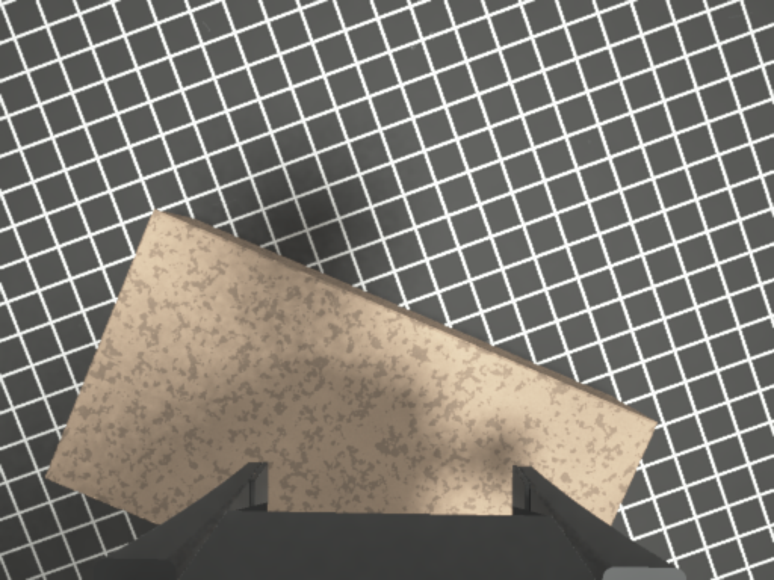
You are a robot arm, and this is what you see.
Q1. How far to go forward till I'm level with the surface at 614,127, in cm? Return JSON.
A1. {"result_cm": 6}

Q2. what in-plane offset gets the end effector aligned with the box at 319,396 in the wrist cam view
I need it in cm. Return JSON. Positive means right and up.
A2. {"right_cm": -2, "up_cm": 2}

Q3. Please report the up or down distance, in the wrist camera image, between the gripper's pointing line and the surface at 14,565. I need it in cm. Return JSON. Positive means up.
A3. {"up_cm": -6}

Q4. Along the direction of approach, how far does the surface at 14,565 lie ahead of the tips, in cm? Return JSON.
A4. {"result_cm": 6}

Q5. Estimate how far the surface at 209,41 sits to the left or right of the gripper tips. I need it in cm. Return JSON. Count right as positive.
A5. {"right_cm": -7}

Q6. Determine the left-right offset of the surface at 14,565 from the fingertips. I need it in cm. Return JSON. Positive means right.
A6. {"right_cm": -15}

